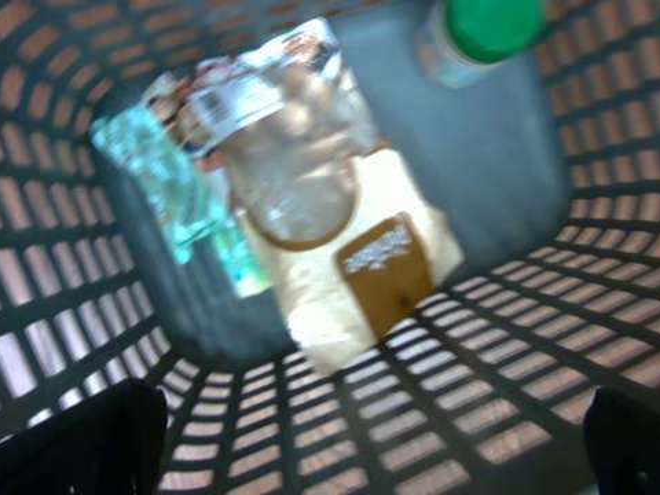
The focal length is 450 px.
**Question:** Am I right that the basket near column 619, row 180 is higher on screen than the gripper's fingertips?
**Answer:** Yes

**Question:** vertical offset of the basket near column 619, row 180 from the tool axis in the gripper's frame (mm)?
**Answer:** Down 30 millimeters

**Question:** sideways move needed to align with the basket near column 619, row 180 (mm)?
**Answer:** Right 190 millimeters

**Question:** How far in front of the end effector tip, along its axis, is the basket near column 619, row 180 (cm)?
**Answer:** About 25.8 centimeters

